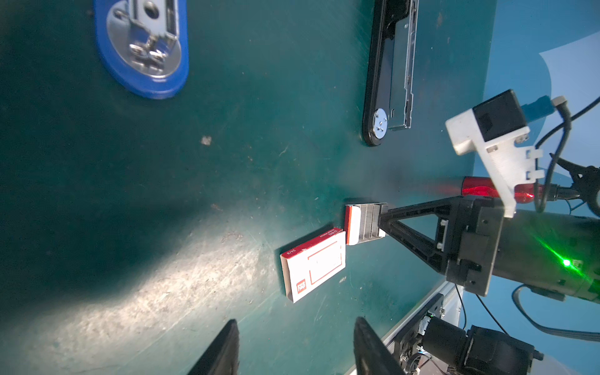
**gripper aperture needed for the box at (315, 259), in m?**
Approx. 0.041 m

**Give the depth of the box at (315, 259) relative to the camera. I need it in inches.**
Approx. 7.2 in

